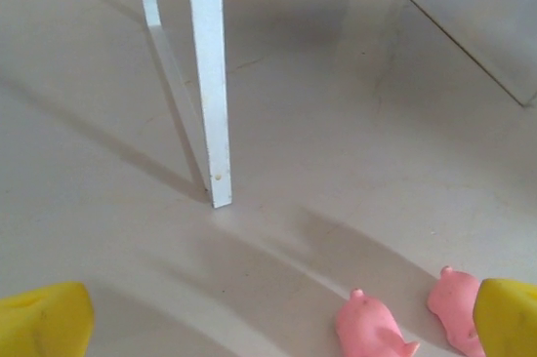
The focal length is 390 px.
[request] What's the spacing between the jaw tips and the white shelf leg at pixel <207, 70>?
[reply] I'd put it at 10.1 cm.
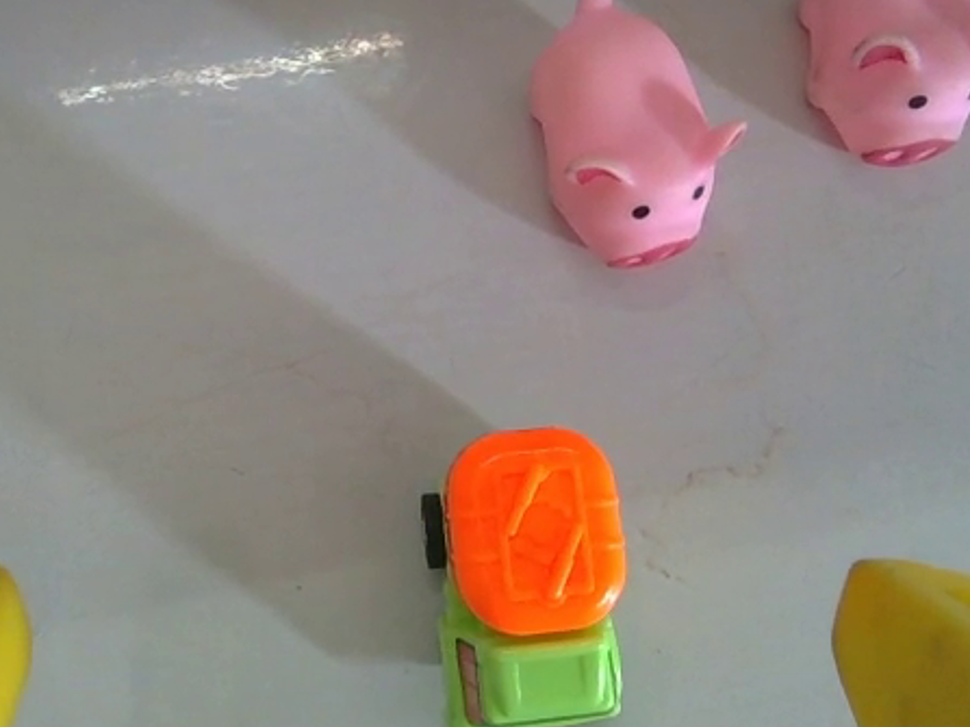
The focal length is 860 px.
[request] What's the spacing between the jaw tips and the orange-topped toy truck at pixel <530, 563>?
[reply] I'd put it at 3.1 cm.
